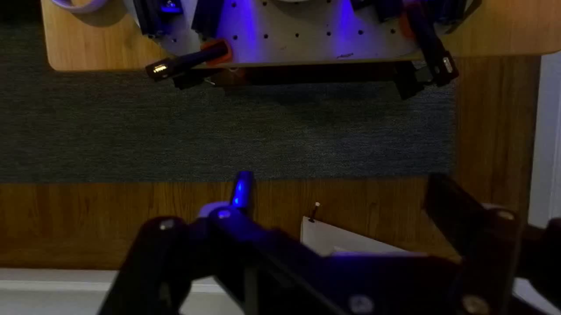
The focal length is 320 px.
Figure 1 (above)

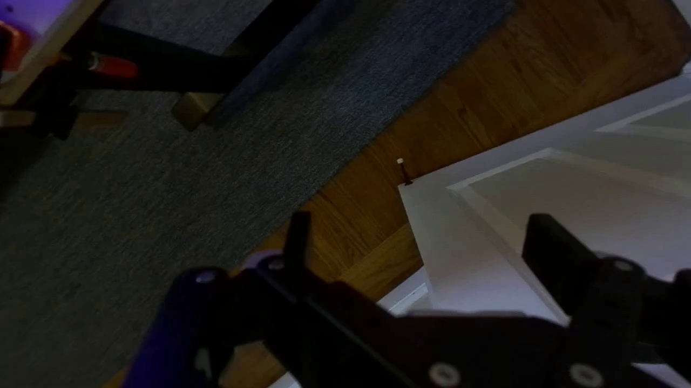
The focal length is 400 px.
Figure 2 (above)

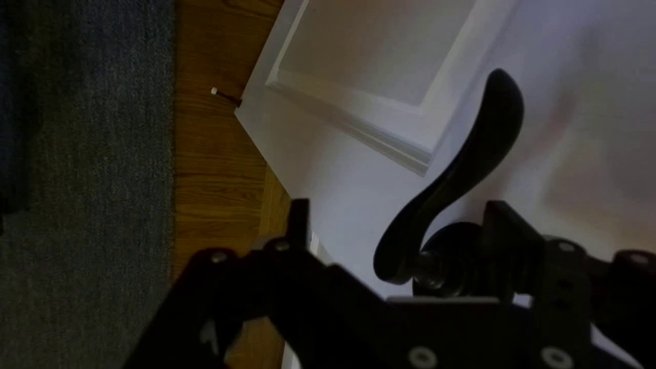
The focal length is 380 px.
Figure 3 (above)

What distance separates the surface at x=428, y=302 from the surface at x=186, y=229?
1.23 m
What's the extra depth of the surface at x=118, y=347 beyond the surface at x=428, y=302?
1.17 m
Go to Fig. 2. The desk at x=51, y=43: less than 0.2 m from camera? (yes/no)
no
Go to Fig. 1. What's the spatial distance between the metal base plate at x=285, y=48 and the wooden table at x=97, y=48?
0.27 m
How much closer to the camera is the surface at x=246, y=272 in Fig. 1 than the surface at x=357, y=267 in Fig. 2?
1.27 m
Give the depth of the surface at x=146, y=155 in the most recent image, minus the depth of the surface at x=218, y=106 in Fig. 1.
-0.27 m
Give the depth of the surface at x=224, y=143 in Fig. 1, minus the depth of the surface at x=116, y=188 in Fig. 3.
0.29 m
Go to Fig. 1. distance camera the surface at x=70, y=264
1.52 m
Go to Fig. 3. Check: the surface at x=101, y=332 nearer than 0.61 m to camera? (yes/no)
no
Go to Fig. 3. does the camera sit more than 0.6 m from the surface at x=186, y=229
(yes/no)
yes
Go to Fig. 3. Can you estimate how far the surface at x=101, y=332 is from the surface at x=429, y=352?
1.46 m
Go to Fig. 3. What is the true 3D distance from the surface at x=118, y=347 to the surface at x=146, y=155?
0.67 m
